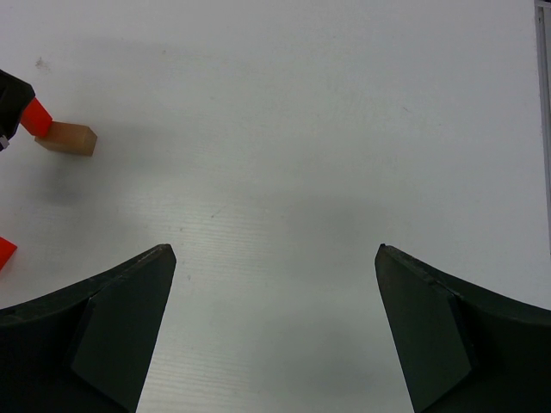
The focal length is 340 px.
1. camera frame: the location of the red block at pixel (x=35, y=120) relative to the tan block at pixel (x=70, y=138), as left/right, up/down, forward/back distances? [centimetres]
1.9 centimeters left, 1.3 centimeters up, 2.4 centimeters back
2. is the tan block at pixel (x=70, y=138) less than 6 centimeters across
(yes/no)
Yes
